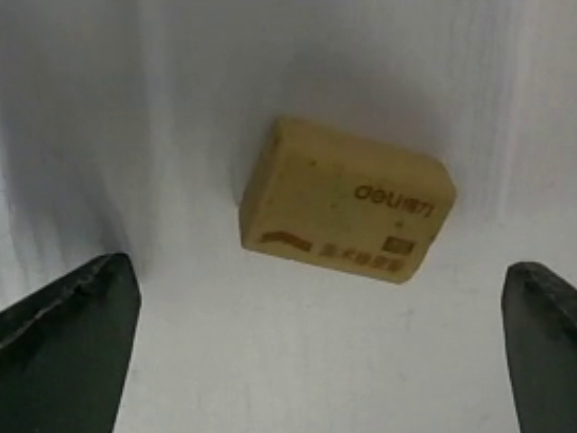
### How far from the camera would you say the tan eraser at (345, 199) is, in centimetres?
14.2 cm, roughly.

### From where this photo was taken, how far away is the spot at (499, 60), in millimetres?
It's roughly 141 mm from the lens.

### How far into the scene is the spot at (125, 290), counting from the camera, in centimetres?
Close to 14.8 cm.

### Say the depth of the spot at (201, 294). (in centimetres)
I'd say 16.1 cm.

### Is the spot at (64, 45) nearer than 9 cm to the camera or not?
Nope.

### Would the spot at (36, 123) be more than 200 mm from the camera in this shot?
Nope.

